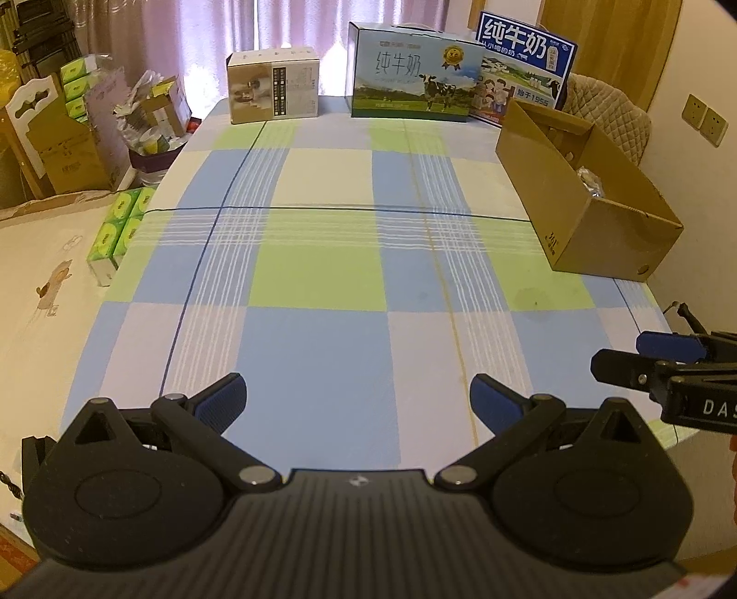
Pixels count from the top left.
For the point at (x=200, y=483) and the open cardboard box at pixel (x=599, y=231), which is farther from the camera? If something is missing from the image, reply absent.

the open cardboard box at pixel (x=599, y=231)

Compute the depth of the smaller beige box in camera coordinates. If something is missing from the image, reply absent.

approximately 568 mm

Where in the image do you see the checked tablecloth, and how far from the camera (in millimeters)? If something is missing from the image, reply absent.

(x=350, y=249), 416 mm

